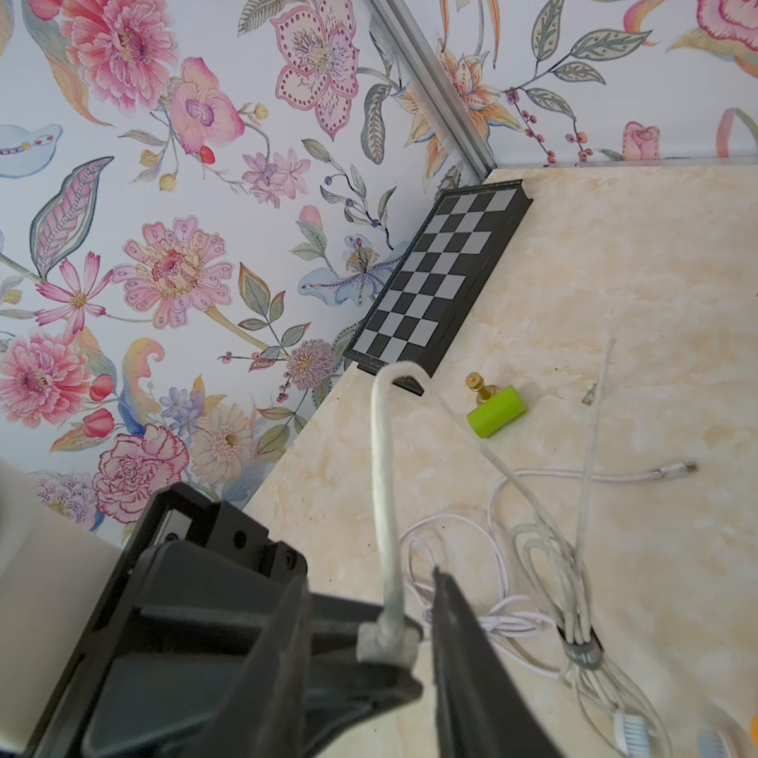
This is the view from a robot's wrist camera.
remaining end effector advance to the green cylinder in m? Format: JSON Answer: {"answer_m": 0.315}
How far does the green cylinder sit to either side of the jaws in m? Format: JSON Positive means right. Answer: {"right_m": 0.132}
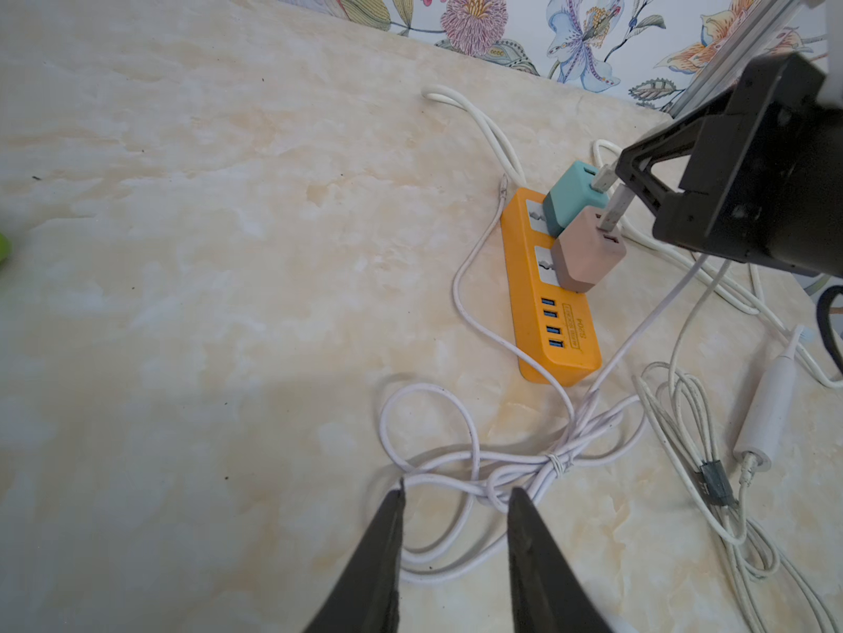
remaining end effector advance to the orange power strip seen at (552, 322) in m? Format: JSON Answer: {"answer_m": 0.152}
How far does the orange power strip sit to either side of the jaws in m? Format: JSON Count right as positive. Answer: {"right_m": 0.065}
